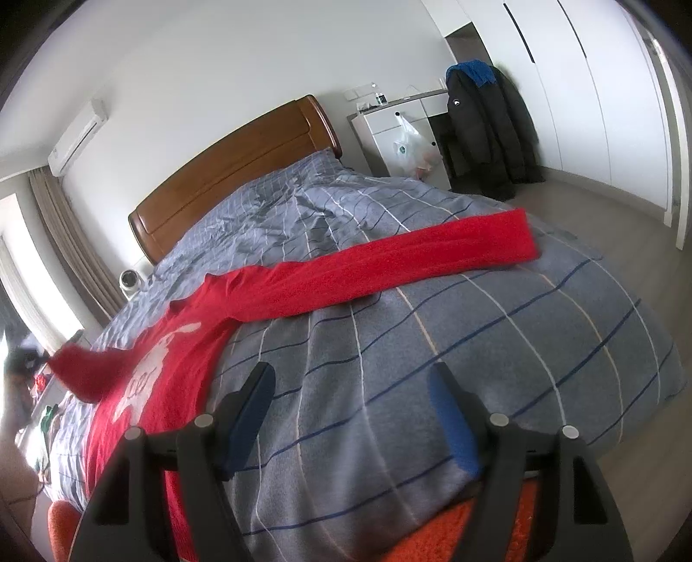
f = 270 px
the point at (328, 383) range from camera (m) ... 0.17
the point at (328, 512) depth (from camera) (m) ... 0.11
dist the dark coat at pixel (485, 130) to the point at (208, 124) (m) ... 2.03
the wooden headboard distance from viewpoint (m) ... 1.71
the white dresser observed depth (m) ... 1.45
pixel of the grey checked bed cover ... (433, 346)
